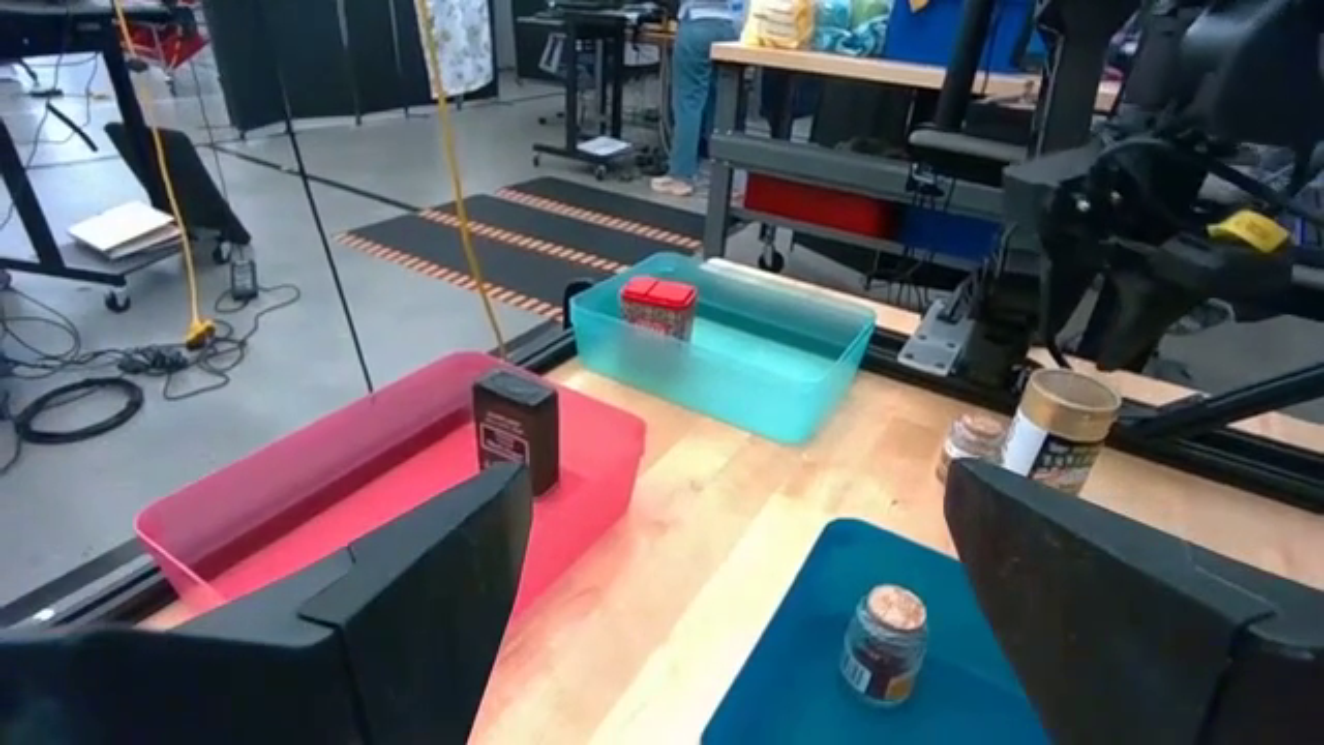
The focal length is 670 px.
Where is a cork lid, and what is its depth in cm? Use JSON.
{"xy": [894, 603], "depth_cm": 35.3}
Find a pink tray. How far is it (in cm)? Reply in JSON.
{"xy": [236, 530], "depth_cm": 41.2}
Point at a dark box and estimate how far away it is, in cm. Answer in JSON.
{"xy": [518, 414], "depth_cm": 46.2}
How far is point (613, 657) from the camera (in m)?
0.384
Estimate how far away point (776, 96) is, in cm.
246.4
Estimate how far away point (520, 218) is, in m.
3.660
